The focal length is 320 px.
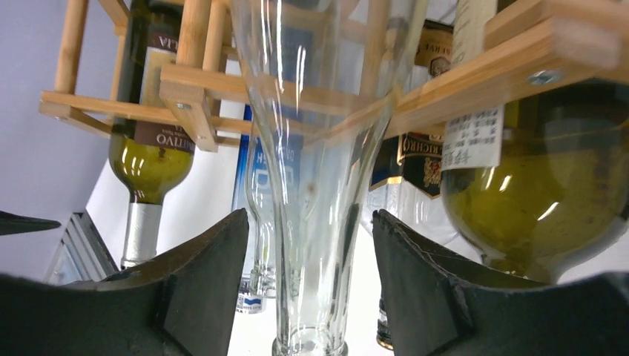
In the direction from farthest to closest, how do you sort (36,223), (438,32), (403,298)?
(36,223) > (438,32) > (403,298)

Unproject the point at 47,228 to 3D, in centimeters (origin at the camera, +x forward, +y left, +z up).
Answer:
(37.2, 31.0, -5.7)

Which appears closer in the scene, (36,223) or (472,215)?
(472,215)

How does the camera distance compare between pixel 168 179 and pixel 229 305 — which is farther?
pixel 168 179

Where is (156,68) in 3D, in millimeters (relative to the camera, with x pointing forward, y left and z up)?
(277, 136, 96)

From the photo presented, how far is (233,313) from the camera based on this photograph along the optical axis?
0.400ft

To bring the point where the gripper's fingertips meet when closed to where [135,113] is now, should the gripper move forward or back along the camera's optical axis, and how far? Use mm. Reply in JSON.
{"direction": "forward", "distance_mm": 97}

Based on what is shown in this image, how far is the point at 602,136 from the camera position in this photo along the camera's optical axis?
121 mm

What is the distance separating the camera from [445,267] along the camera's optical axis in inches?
3.19

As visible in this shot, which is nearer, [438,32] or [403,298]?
[403,298]

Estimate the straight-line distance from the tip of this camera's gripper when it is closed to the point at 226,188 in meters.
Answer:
0.333

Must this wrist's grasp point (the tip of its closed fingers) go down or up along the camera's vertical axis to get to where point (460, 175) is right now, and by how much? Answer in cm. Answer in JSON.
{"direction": "up", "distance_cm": 1.8}

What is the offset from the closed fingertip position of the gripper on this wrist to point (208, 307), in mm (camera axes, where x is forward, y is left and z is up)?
(-58, 28, -20)

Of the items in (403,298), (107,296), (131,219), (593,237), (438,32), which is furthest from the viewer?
(131,219)

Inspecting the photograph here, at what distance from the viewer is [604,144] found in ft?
0.396

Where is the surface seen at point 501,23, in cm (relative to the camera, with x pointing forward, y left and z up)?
(8.5, -5.1, 4.2)

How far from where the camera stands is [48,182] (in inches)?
25.22

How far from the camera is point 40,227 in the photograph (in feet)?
1.193

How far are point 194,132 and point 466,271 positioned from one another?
0.215m

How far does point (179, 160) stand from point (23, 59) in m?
0.446

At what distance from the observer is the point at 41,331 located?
4.0 centimetres

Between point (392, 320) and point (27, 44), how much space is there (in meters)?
0.677

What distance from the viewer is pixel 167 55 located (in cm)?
28.1

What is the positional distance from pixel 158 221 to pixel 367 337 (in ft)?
0.786

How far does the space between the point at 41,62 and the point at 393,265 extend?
67.8 cm

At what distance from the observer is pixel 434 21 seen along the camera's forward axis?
22.6 centimetres

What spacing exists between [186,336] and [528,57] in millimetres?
106
